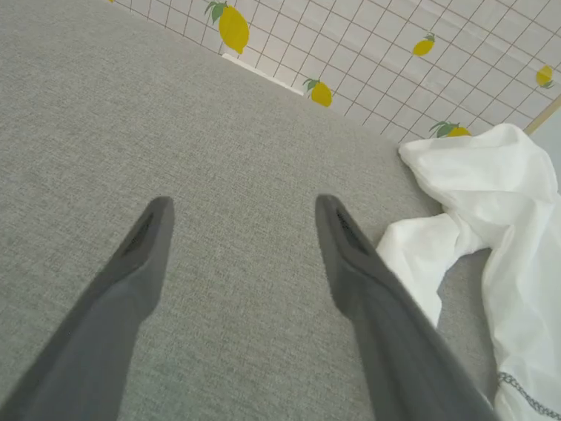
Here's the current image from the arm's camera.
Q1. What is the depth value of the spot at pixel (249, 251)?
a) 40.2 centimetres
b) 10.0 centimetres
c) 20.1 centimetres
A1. c

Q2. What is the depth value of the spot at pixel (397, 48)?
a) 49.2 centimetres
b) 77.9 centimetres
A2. b

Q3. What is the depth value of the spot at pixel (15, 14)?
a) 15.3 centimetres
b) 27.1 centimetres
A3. b

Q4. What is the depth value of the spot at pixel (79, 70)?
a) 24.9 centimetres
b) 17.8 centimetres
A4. a

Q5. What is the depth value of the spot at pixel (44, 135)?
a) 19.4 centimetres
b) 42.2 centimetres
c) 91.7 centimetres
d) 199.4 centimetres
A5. a

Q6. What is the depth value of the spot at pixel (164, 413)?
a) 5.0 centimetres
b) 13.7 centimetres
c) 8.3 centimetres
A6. b

